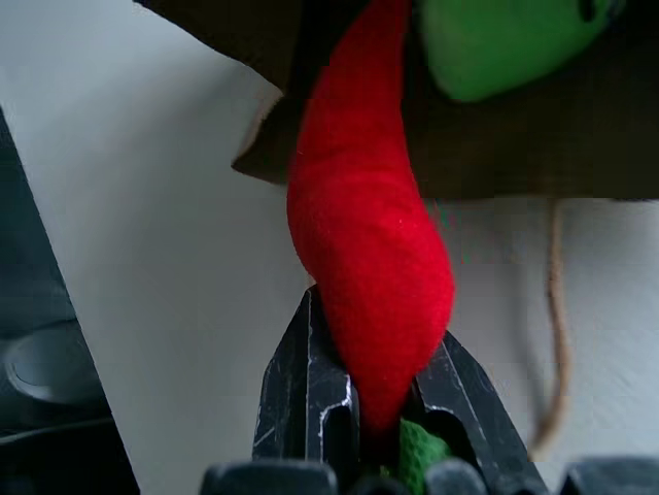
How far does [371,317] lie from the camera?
0.204ft

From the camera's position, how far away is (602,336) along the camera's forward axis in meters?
0.122

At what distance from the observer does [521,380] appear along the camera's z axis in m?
0.124

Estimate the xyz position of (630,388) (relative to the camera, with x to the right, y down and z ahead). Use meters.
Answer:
(0.090, 0.041, 0.117)

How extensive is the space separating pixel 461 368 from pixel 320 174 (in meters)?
0.044

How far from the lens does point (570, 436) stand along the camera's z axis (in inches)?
4.60

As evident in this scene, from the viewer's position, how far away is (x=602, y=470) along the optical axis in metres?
0.049

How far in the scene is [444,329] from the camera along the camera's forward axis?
0.067m

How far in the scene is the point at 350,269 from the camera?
65 mm

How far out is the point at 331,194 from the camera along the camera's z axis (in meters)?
0.075

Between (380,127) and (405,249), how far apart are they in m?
0.036

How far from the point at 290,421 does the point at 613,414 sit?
0.360ft

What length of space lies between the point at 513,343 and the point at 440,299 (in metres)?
0.077

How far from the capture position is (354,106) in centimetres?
9.2

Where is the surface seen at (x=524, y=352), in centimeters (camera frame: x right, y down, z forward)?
(6.3, 3.3, 12.6)

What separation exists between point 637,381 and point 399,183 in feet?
0.331

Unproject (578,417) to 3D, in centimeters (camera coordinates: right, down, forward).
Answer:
(7.5, 5.0, 11.8)

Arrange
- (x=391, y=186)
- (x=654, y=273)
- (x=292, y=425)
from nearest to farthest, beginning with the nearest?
(x=292, y=425) < (x=391, y=186) < (x=654, y=273)

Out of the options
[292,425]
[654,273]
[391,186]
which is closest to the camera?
[292,425]

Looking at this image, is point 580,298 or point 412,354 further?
point 580,298

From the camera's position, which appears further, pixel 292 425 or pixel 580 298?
pixel 580 298

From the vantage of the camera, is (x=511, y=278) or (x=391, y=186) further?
(x=511, y=278)
